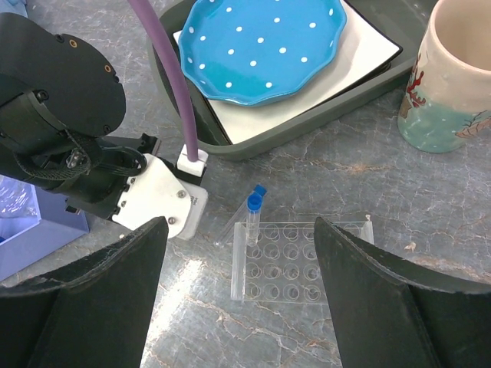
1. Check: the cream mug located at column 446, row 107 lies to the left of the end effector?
no
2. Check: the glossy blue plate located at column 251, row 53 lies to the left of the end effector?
no
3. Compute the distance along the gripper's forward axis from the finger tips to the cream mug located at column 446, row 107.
about 12.4 cm
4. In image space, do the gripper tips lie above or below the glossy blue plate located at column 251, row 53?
below
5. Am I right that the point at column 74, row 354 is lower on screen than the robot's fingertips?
yes
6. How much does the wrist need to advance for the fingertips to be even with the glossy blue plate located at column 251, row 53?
about 27.1 cm
